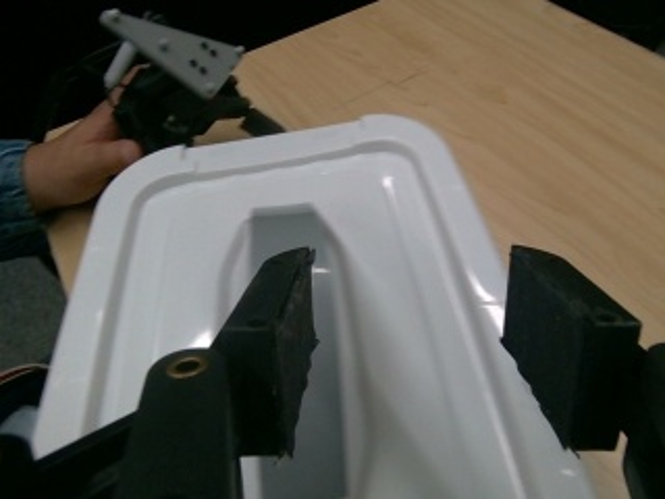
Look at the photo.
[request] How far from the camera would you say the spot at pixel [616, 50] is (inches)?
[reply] 18.0 in
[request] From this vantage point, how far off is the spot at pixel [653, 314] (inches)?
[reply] 11.2 in
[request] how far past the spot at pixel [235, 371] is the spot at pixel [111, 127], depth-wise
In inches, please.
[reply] 10.4 in
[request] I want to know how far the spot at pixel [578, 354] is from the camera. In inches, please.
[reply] 2.7 in
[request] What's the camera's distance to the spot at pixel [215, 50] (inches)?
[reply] 12.7 in
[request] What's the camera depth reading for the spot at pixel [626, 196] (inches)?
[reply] 13.5 in
